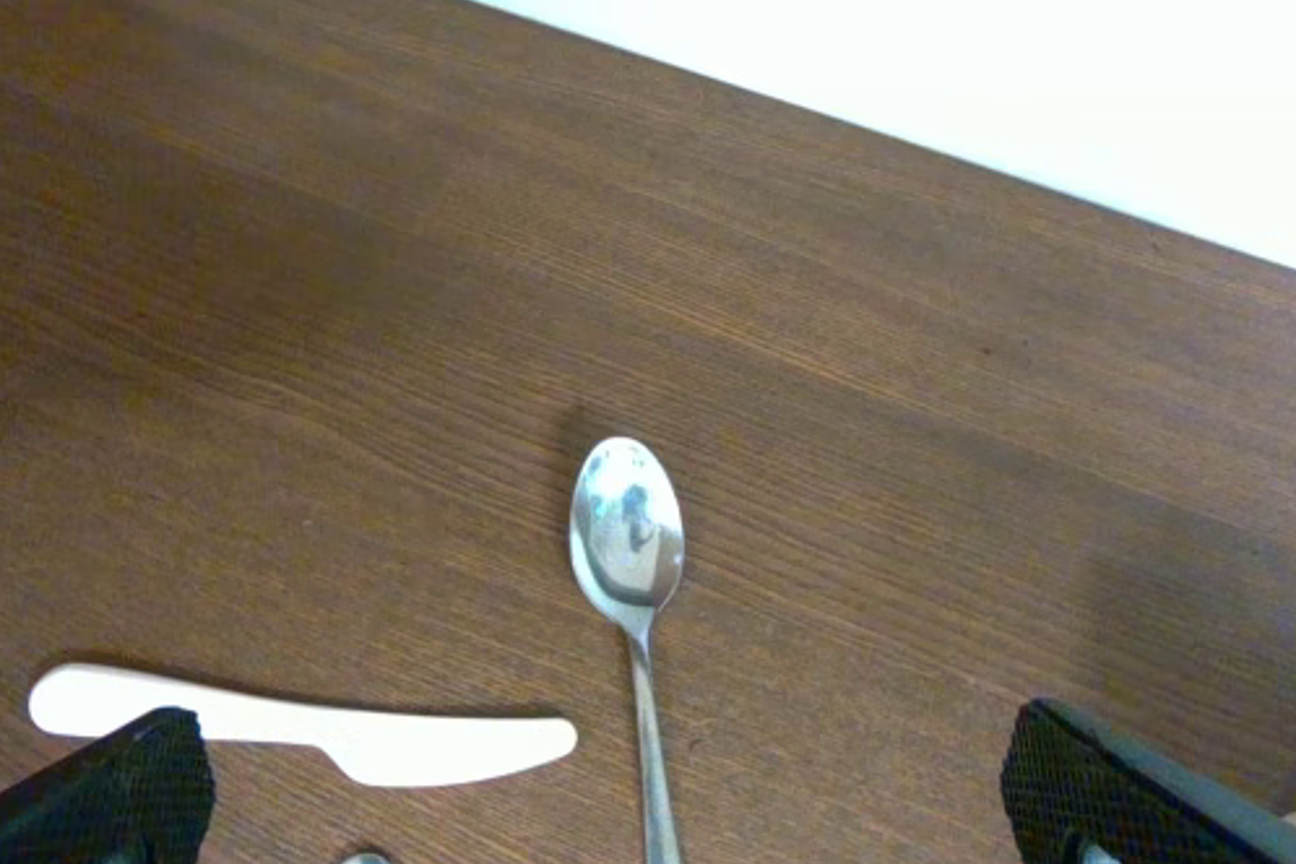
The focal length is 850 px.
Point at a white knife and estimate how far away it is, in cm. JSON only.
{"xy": [399, 750], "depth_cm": 27.6}
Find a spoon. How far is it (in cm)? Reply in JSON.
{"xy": [625, 511], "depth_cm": 29.6}
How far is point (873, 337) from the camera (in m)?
0.36
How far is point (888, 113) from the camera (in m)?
0.41
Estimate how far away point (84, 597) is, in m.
0.29
